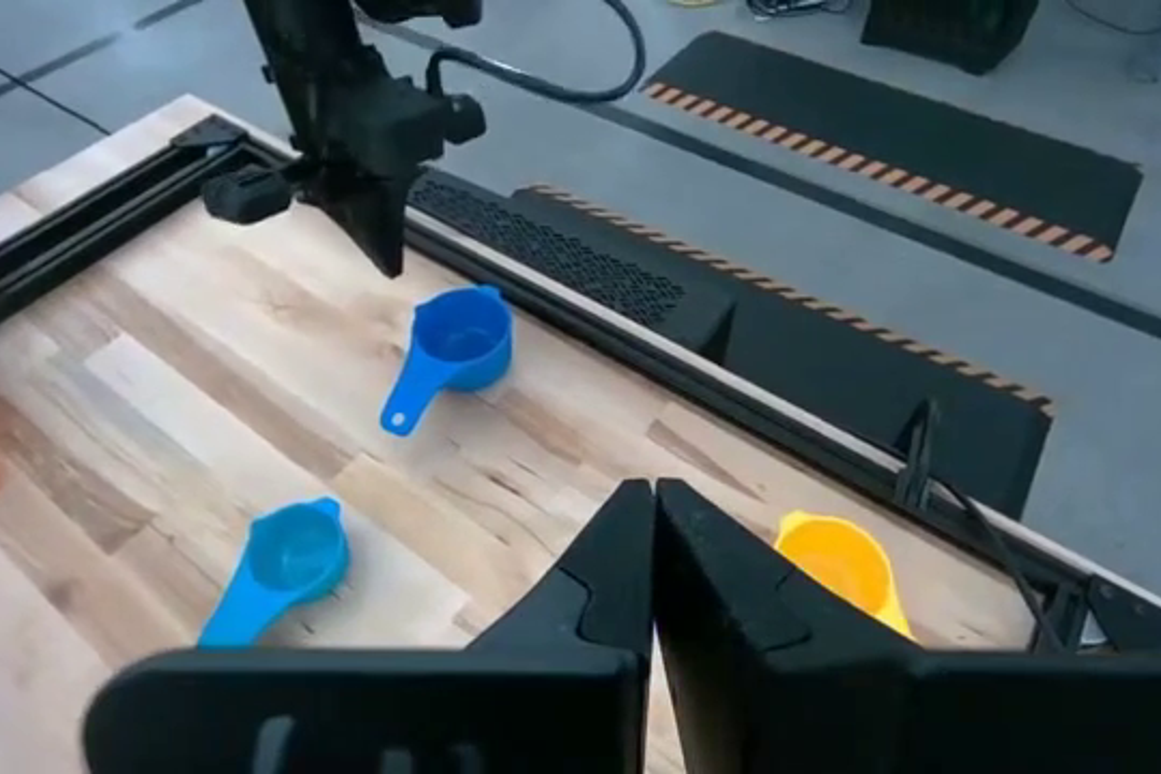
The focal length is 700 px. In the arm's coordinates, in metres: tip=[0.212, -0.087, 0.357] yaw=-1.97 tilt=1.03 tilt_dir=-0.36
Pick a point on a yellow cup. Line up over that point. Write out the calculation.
Yellow cup: pixel (835, 562)
Where the gripper would land: below the image
Offset right in the image ≈ 0.128 m
Offset up in the image ≈ 0.141 m
Image right, in the arm's axes = (cos(yaw), sin(yaw)) = (cos(-1.97), sin(-1.97)) = (-0.389, -0.921)
Image up, in the arm's axes = (-sin(yaw), cos(yaw)) = (0.921, -0.389)
Move = offset right · image right + offset up · image up = 0.128 · (-0.389, -0.921) + 0.141 · (0.921, -0.389) = (0.080, -0.173) m
Goal = tip + move = (0.212, -0.087) + (0.080, -0.173) = (0.292, -0.260) m
Distance to move = √(0.080² + (-0.173)²) = 0.191 m
Lined up to begin with (within 0.02 m)? 0.191 ≥ 0.02, so no
